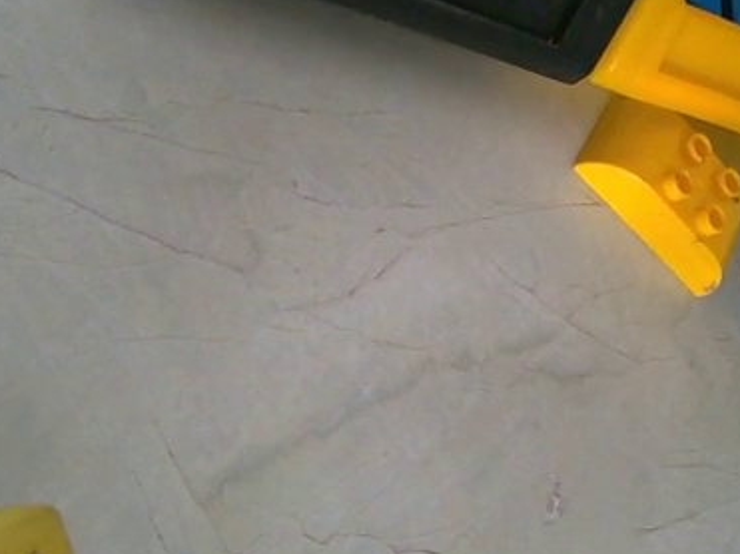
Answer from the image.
**camera to the spot at pixel (567, 455) distance pls
(Unit: m)**
0.217

**camera to the spot at pixel (455, 132) distance pls
(Unit: m)**
0.220

**camera to the spot at pixel (443, 134) distance pls
(Unit: m)**
0.218

**camera to the spot at pixel (230, 52) distance pls
(Unit: m)**
0.194

**camera to the spot at pixel (597, 272) distance pls
(Unit: m)**
0.234

**camera to the spot at pixel (629, 385) distance pls
(Unit: m)**
0.231

**What's the depth of the spot at pixel (120, 46) in this frame (m)?**
0.182

**What distance is there between the spot at pixel (120, 46) and the spot at pixel (455, 132) (m)?**
0.090

